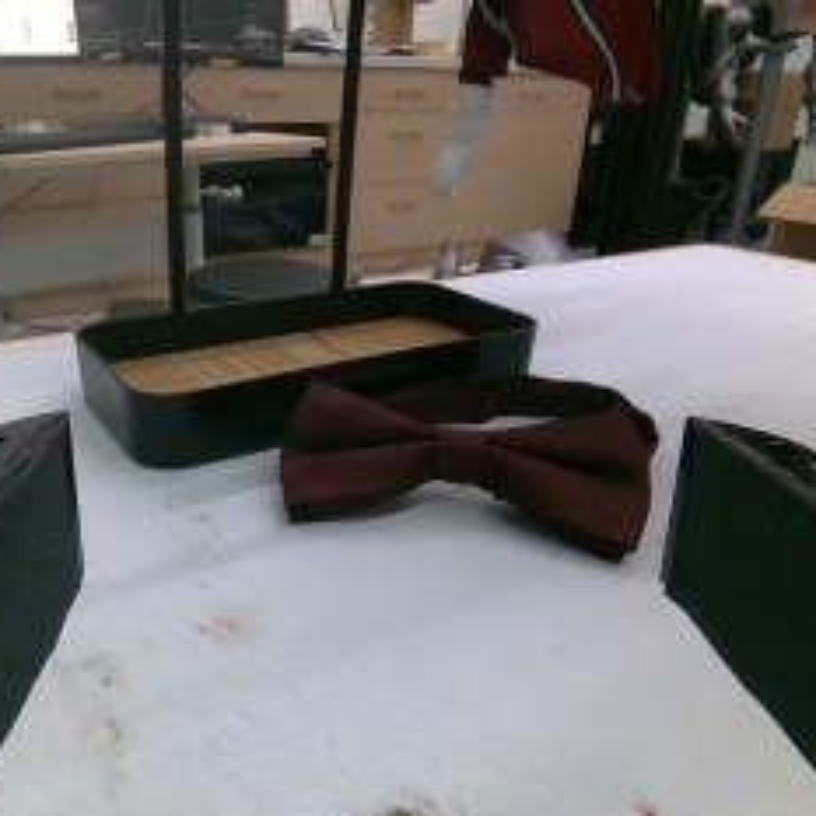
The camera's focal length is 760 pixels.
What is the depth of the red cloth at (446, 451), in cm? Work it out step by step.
Actual size ≈ 12.3 cm
Edges: (284, 432), (645, 476)
Apparent size = √((645 - 284)² + (476 - 432)²) = 364 px
Depth = focal length · actual size / apparent size = 760 · 12.3 / 364 = 25.7 cm
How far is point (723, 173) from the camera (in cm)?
323.5
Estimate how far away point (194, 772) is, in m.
0.16
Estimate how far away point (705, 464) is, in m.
0.09
